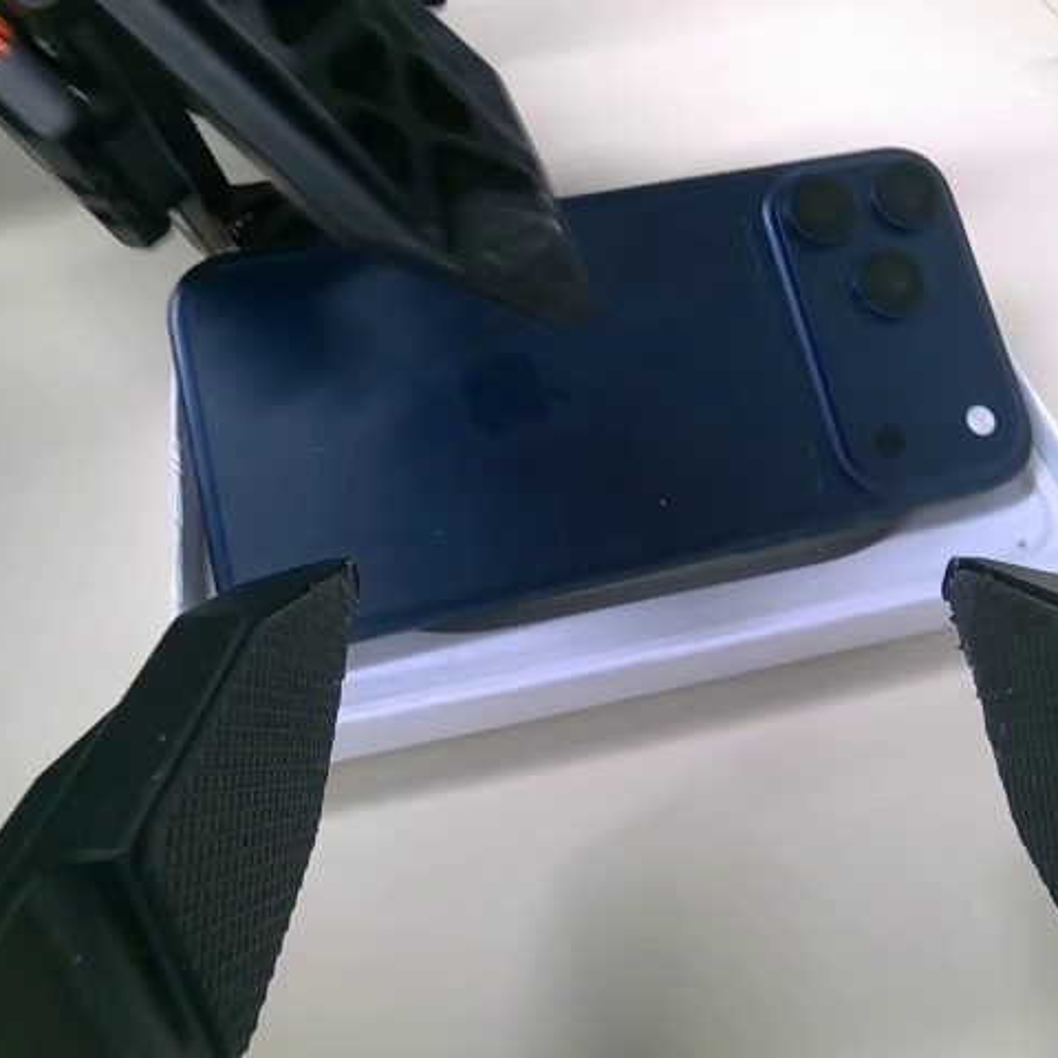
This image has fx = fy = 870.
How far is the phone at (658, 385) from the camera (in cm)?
17.2
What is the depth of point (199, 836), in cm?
6.2
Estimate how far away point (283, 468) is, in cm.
15.7
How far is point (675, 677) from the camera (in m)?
0.161
